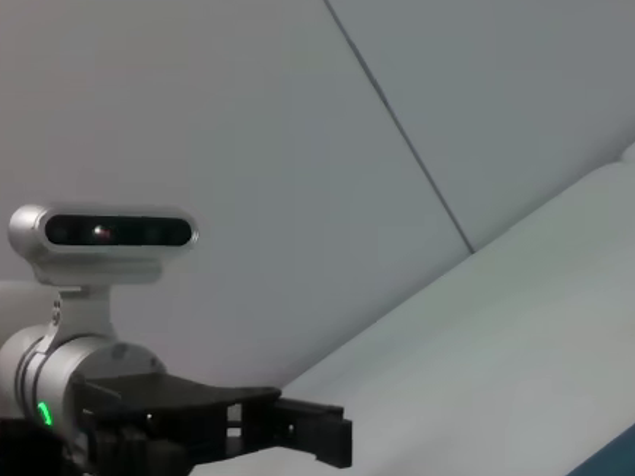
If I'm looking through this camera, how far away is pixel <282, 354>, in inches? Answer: The camera is 36.8 inches from pixel <282, 354>.
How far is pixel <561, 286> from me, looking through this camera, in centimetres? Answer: Maybe 72.7 centimetres.
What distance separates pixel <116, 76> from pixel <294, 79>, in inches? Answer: roughly 6.8 inches
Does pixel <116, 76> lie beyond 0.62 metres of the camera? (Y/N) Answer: Y.
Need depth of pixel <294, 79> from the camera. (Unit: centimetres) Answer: It's about 90.0 centimetres away.
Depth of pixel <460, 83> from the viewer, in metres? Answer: Pixel <460, 83> sits about 0.936 metres away.
